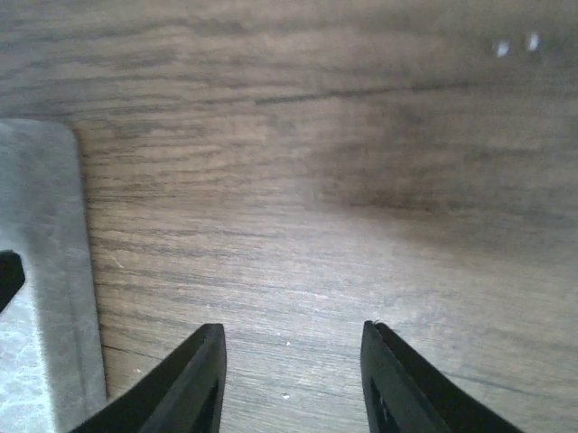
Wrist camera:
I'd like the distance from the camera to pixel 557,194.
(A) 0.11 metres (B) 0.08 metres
A
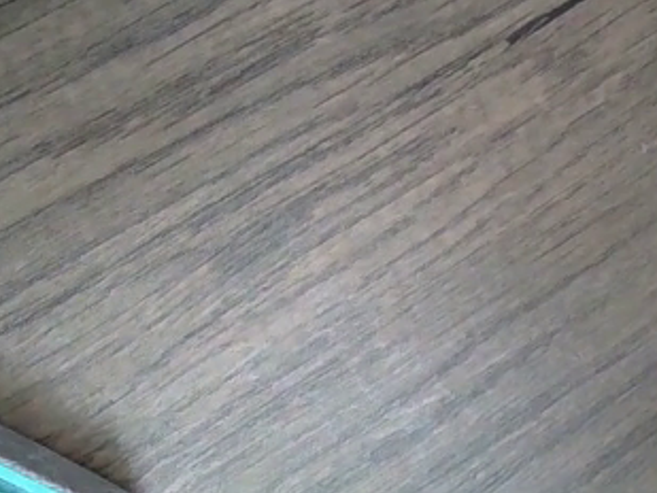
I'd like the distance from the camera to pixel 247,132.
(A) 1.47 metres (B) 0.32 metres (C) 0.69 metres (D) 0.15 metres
D
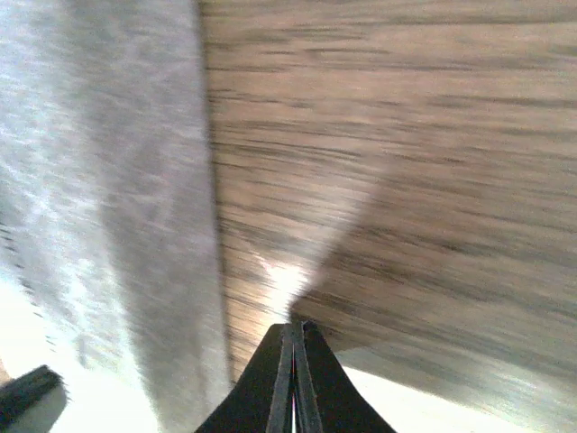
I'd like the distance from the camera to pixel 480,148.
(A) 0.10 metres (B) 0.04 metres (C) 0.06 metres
C
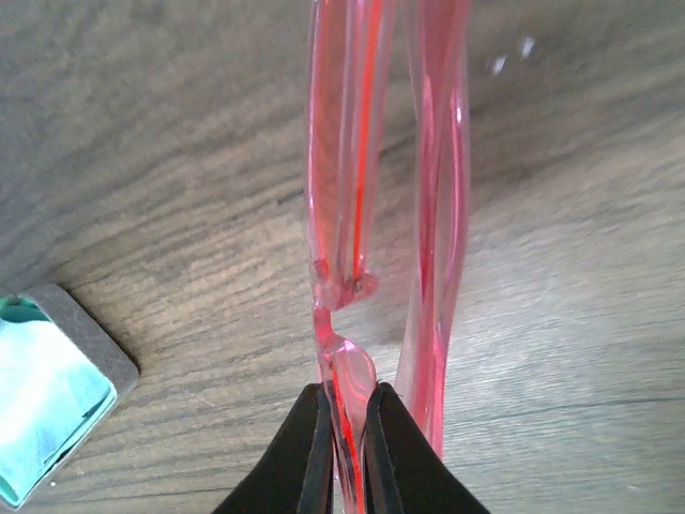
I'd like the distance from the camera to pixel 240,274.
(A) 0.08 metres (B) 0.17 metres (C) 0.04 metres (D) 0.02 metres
B
